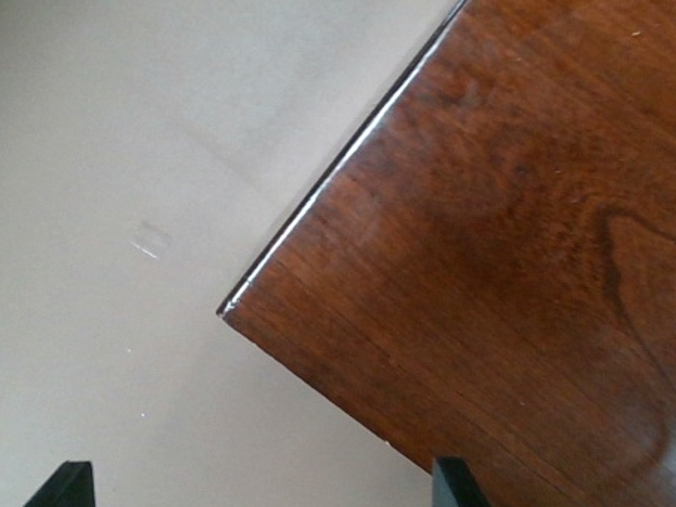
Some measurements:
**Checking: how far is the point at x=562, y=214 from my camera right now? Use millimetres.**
Roughly 282 millimetres.

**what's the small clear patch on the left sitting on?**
the pale grey-beige surface

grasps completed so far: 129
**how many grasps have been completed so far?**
129 grasps

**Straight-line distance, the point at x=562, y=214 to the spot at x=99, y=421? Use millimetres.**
Roughly 444 millimetres.

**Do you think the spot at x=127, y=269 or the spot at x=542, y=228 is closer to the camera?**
The spot at x=542, y=228.

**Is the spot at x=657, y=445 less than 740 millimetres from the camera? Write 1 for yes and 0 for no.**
1

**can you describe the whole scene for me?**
a glossy reddish-brown wooden panel or tabletop with visible grain comes in from the right, with one corner pointing left. the rest of the view is a plain pale grey-beige surface with a few tiny specks and a small clear patch on it. two dark gripper tips poke in at the bottom edge.

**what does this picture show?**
it's a view from a gripper camera of the corner of a shiny brown wooden surface against a plain pale background.

